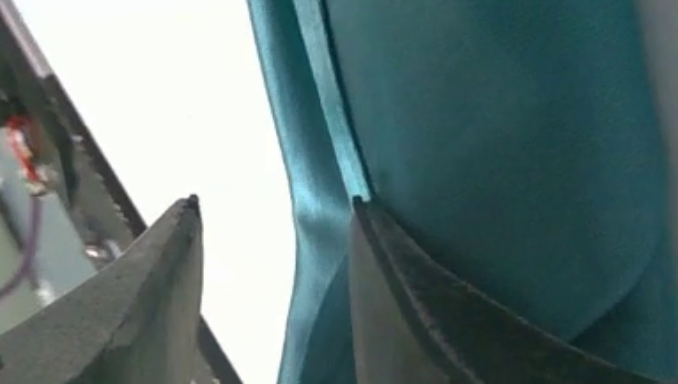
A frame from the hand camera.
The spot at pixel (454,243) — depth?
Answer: I'd estimate 12.0 centimeters.
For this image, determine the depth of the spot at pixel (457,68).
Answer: Its depth is about 10.7 centimeters.
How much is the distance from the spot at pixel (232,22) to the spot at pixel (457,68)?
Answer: The distance is about 9.2 centimeters.
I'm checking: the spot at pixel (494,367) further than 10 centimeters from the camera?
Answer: no
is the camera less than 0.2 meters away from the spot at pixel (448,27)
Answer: yes
